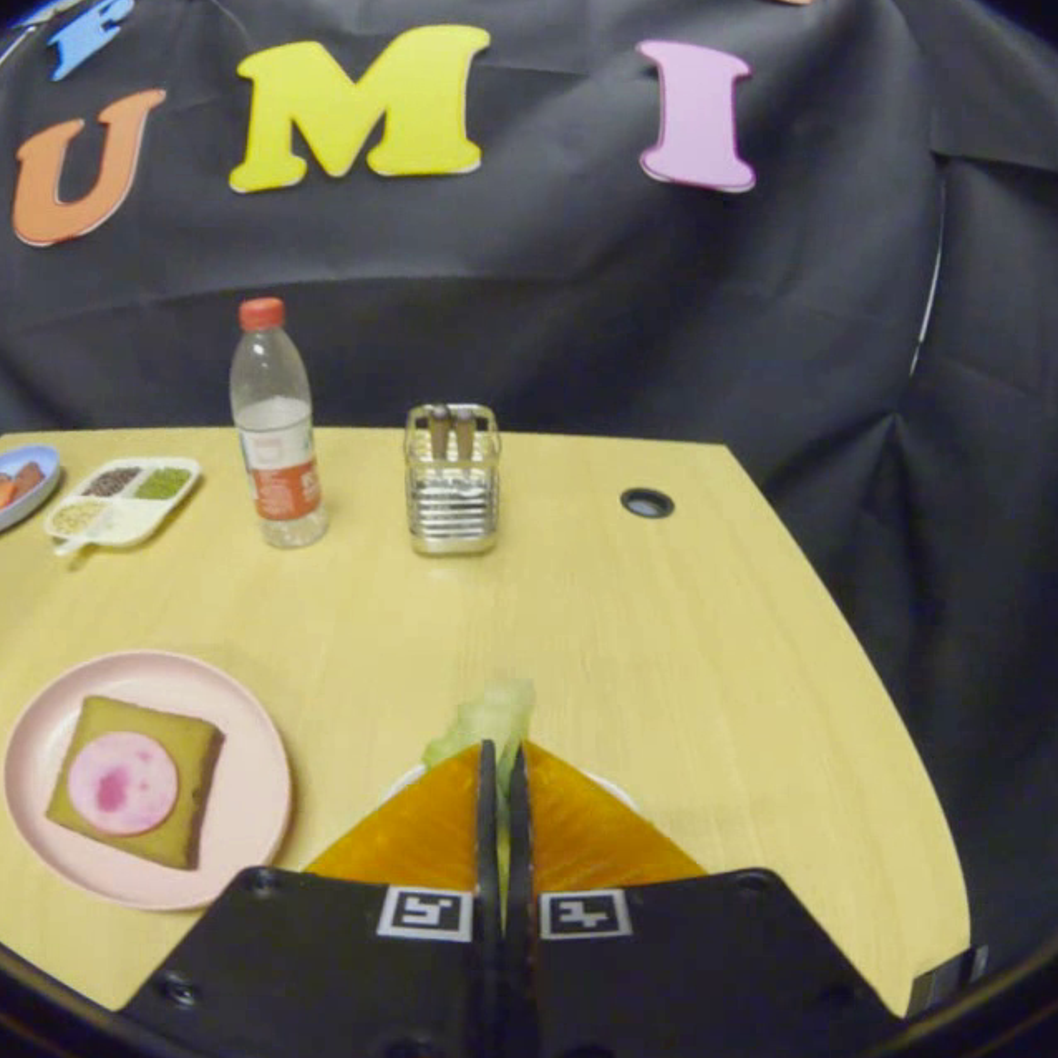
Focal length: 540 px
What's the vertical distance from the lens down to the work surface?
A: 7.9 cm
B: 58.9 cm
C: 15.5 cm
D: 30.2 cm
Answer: D
